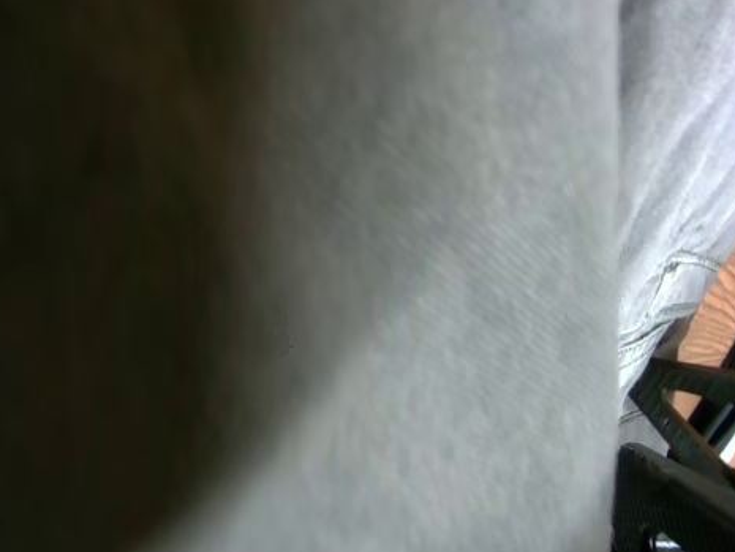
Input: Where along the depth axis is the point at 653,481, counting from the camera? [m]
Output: 0.082
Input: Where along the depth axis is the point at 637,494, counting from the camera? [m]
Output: 0.087
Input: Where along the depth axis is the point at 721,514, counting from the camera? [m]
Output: 0.067
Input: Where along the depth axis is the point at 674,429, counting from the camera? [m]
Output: 0.203
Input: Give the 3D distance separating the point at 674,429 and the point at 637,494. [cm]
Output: 14.2
